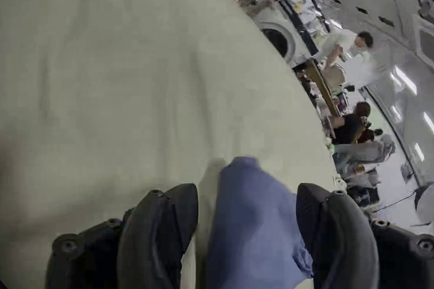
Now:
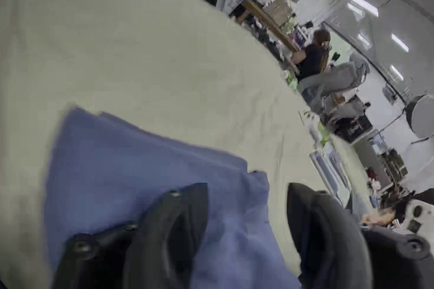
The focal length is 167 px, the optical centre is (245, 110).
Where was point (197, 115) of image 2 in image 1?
[301, 175]
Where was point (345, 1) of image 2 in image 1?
[388, 71]
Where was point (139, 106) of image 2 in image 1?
[286, 167]
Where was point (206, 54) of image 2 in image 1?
[297, 124]
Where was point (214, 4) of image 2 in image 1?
[283, 56]
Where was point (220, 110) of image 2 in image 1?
[306, 172]
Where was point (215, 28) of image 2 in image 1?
[294, 93]
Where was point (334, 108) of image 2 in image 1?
[352, 175]
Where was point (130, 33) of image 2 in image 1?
[270, 103]
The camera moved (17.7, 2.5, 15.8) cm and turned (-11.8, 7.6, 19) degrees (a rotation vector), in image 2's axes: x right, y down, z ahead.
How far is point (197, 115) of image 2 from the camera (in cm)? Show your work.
Match in image 1: (301, 175)
Lens distortion: too large to triangulate
Depth by eye ≈ 23.1 cm
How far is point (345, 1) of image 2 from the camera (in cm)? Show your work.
Match in image 1: (388, 71)
Lens distortion: too large to triangulate
Depth by eye ≈ 531.8 cm
